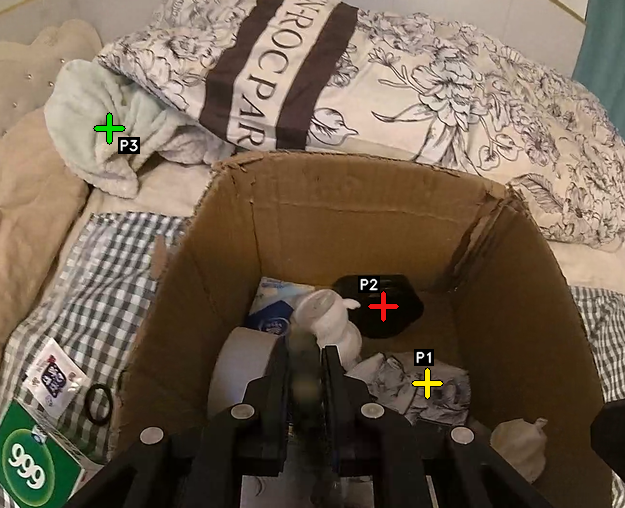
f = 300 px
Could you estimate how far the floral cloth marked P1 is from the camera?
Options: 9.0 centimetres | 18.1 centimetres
18.1 centimetres
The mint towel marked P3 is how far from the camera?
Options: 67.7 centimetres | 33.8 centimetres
33.8 centimetres
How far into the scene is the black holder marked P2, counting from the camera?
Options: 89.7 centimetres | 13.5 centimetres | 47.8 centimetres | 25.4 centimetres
25.4 centimetres
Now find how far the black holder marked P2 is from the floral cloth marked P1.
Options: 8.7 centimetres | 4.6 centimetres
8.7 centimetres
